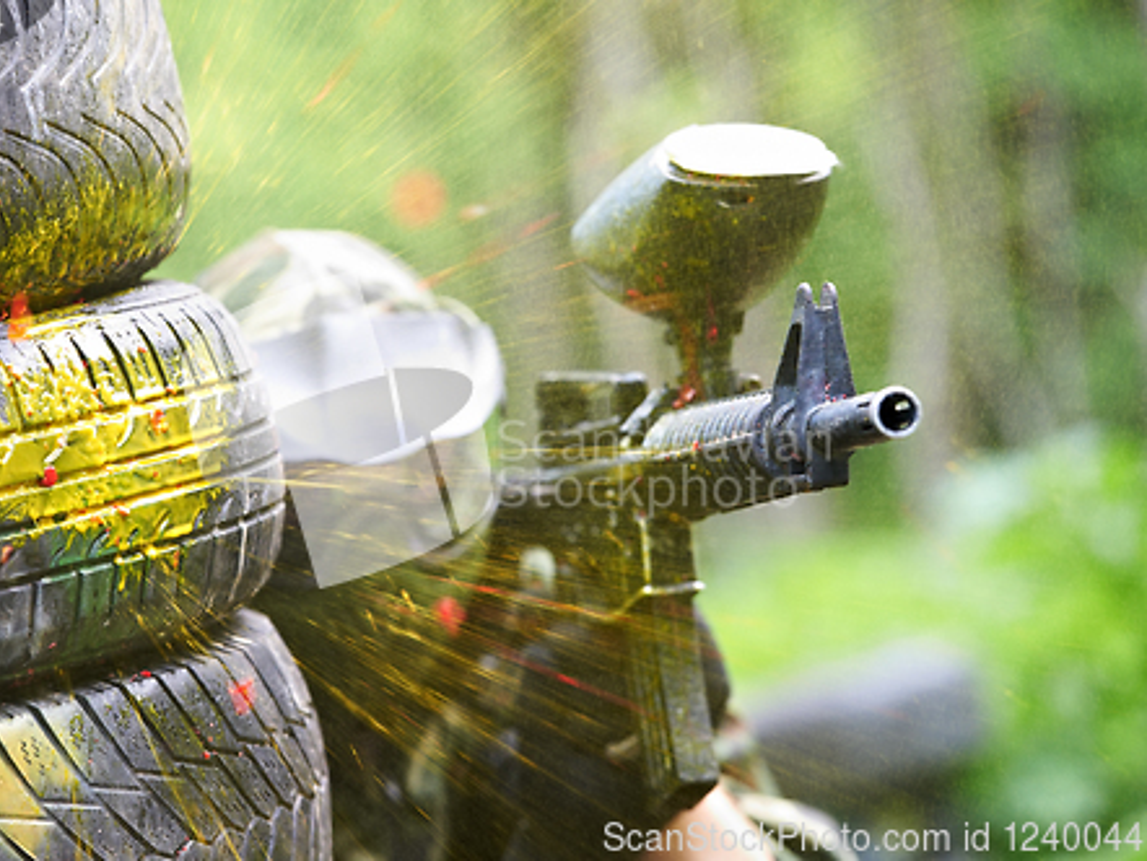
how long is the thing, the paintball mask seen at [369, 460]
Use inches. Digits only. 11.6
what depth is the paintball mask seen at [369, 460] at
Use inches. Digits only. 31.3
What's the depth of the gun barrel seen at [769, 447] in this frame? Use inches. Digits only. 27.1
